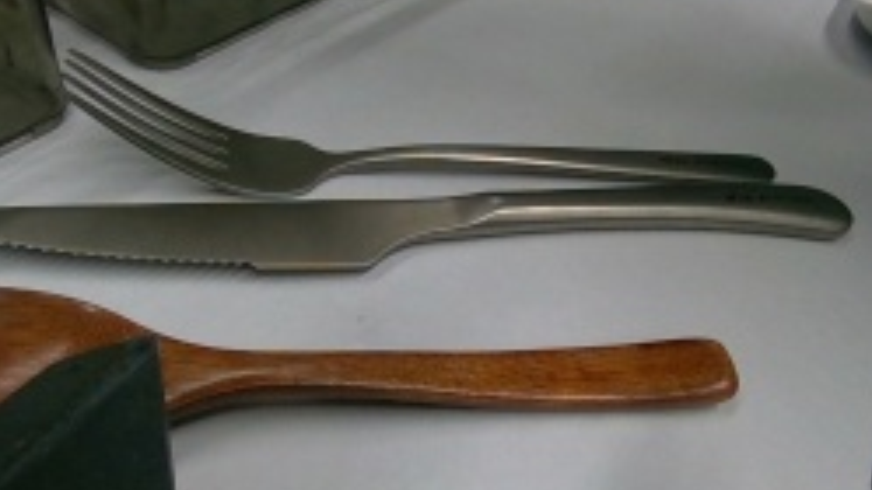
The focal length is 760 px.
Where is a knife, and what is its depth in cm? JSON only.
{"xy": [337, 236], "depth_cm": 17.6}
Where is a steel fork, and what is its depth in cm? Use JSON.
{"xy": [246, 162], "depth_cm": 18.9}
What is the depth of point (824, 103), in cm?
26.2
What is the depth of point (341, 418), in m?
0.148
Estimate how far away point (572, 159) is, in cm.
20.8
